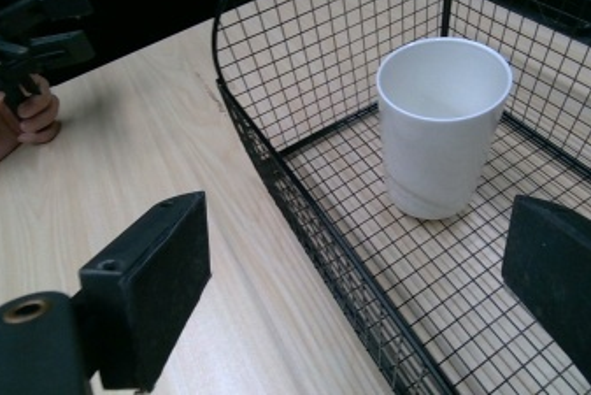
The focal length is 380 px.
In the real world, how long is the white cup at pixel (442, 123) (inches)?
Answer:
4.5 in
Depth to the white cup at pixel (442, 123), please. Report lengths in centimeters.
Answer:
19.0 cm
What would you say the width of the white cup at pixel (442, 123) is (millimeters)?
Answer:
65 mm
